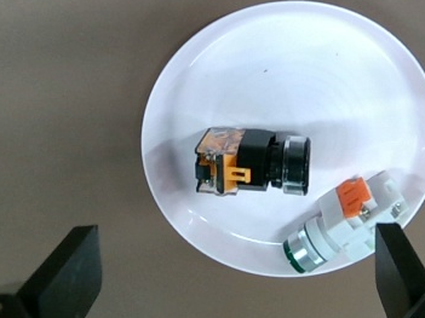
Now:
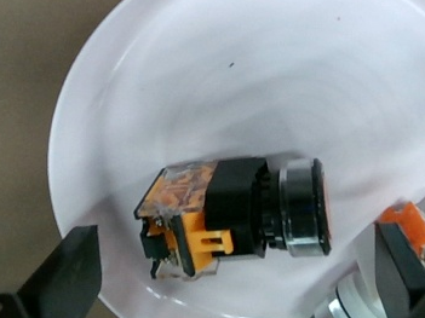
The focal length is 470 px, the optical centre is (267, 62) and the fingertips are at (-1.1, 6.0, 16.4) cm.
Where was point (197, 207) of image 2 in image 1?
[233, 152]
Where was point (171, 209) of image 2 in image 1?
[217, 151]
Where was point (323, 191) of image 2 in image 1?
[309, 158]
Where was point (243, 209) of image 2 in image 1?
[260, 159]
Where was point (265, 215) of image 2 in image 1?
[273, 165]
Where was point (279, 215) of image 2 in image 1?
[281, 166]
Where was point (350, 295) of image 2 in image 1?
[313, 229]
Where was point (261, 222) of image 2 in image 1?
[269, 168]
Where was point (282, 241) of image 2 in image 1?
[280, 182]
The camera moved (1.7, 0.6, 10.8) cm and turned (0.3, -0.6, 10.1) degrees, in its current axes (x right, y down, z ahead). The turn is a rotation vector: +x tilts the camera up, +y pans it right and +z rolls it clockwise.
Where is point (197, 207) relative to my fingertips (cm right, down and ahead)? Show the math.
Match in image 1: (233, 152)
Lens distortion: small
Without the rotation = (233, 152) rotated by (-0.3, 0.6, -10.1) degrees = (254, 159)
Parallax in x = 254 - 197 = 57 px
Pixels from centre = 254 - 267 = -13 px
Depth = (focal length * move right - pixels from centre * move ahead) / parallax = (470 * 1.7 - (-13) * 10.8) / 57 = (799 - (-140.4)) / 57 = 939.4 / 57 = 16.5 cm
Right of the camera = (x - centre x) * depth / focal length = (197 - 267) * 16.5 / 470 = -2.5 cm
Down from the camera = (y - centre y) * depth / focal length = (207 - 62) * 16.5 / 470 = 5.1 cm
From the fingertips = (right, down, depth) - fingertips = (-2.5, 5.1, 16.5) - (-1.1, 6.0, 16.4) = (-1.4, -0.9, 0.1) cm
Between the fingers? yes
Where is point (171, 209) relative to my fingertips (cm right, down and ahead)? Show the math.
Match in image 1: (217, 151)
Lens distortion: small
Without the rotation = (217, 151) rotated by (-0.3, 0.6, -10.1) degrees = (238, 160)
Parallax in x = 238 - 171 = 67 px
Pixels from centre = 238 - 267 = -29 px
Depth = (focal length * move right - pixels from centre * move ahead) / parallax = (470 * 1.7 - (-29) * 10.8) / 67 = (799 - (-313.2)) / 67 = 1112.2 / 67 = 16.6 cm
Right of the camera = (x - centre x) * depth / focal length = (171 - 267) * 16.6 / 470 = -3.4 cm
Down from the camera = (y - centre y) * depth / focal length = (209 - 62) * 16.6 / 470 = 5.2 cm
From the fingertips = (right, down, depth) - fingertips = (-3.4, 5.2, 16.6) - (-1.1, 6.0, 16.4) = (-2.3, -0.8, 0.2) cm
Between the fingers? maybe
